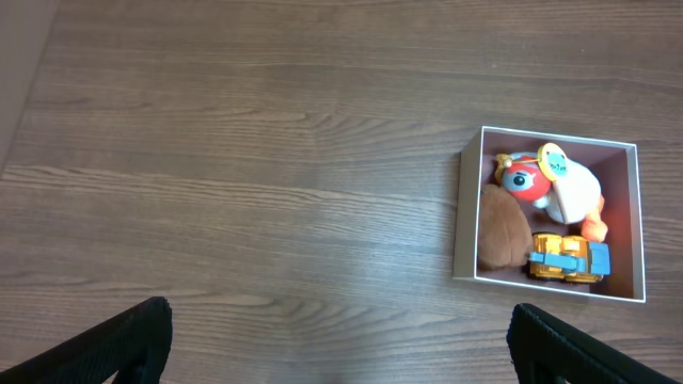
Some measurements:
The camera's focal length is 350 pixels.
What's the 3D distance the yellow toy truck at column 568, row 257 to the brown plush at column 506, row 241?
I get 72 millimeters.

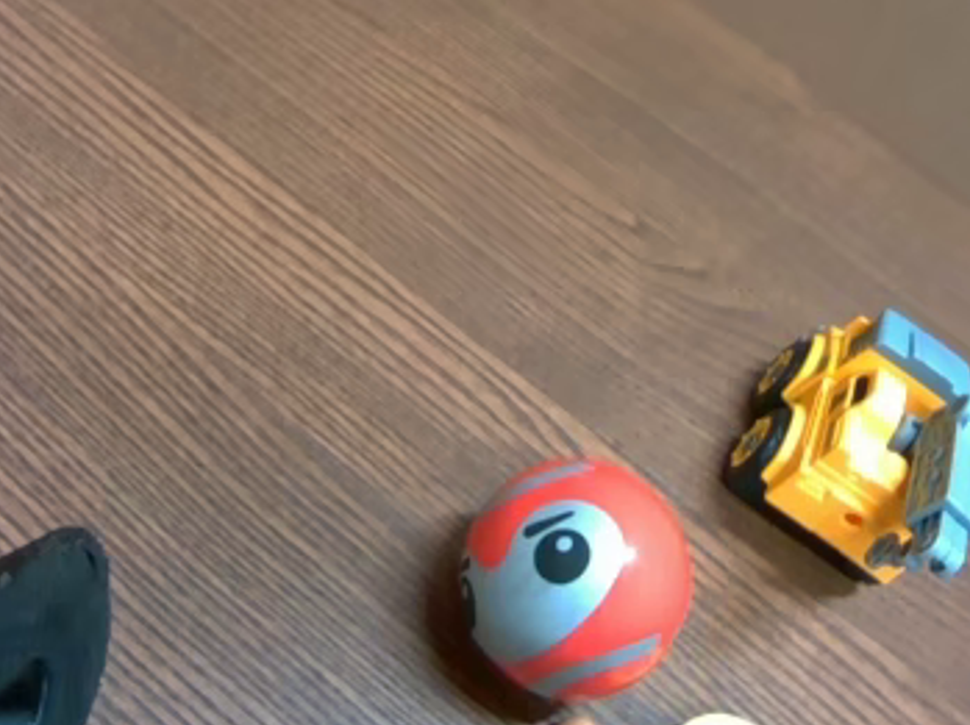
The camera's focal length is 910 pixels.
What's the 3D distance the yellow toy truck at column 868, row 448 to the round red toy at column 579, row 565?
I get 118 millimeters.

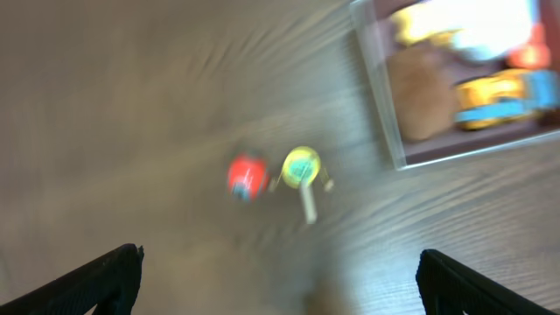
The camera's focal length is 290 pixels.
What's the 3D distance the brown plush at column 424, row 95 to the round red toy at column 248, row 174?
I get 226 millimeters.

